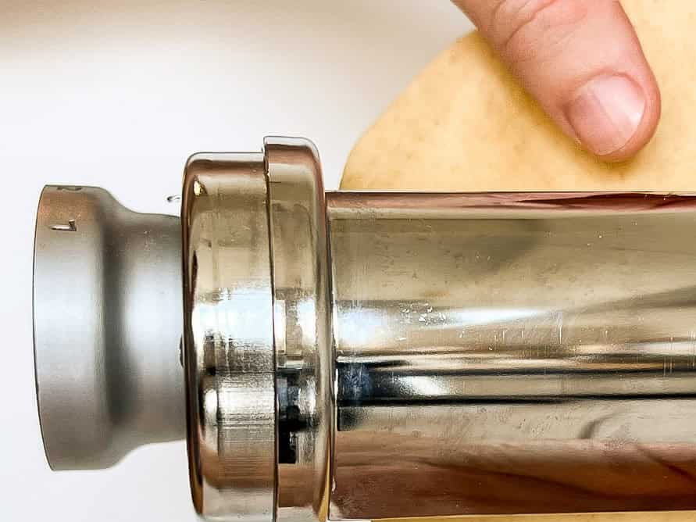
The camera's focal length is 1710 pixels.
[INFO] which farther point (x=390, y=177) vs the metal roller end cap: Point (x=390, y=177).
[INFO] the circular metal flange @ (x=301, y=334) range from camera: 12 in.
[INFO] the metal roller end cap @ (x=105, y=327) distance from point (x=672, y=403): 4 in.
